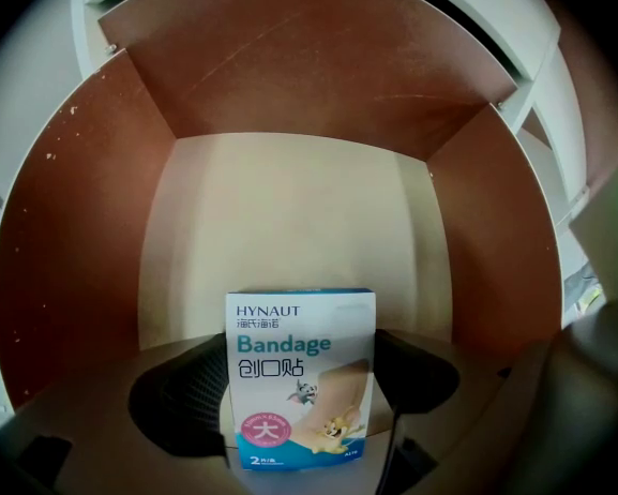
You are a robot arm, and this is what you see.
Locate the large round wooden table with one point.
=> I don't see the large round wooden table anywhere in the frame.
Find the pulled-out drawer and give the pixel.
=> (x=287, y=218)
